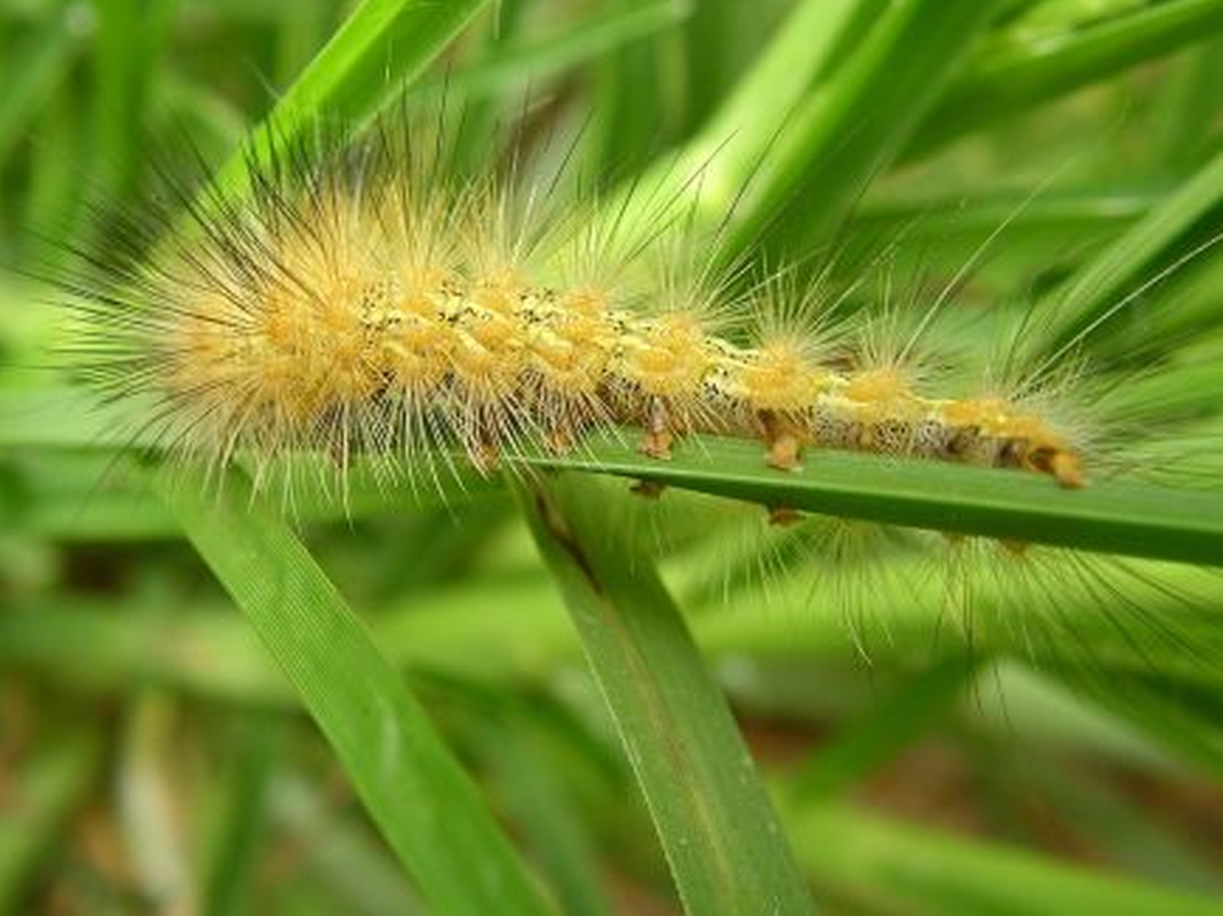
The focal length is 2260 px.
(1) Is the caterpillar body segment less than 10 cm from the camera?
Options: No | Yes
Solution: Yes
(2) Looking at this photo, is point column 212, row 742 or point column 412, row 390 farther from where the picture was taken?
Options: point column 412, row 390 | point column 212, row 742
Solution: point column 212, row 742
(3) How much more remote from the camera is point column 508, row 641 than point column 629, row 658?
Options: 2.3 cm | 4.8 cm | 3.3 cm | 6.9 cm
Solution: 3.3 cm
